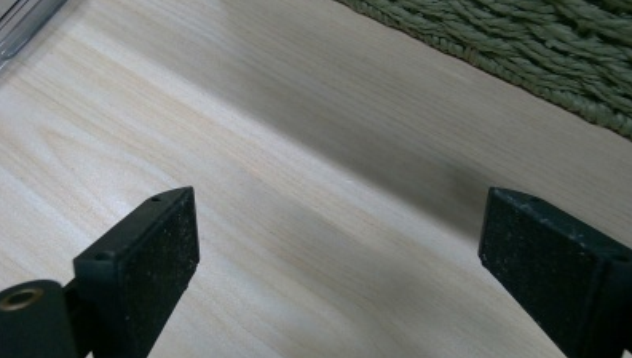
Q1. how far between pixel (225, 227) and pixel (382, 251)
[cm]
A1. About 6.1 cm

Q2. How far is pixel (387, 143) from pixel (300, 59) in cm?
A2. About 5.0 cm

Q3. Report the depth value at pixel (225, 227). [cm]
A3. About 13.5 cm

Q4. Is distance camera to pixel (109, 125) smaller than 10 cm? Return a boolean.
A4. False

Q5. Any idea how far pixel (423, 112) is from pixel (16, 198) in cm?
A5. About 17.3 cm

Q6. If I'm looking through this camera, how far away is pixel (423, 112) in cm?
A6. About 13.7 cm

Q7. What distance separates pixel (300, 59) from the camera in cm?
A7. About 14.5 cm

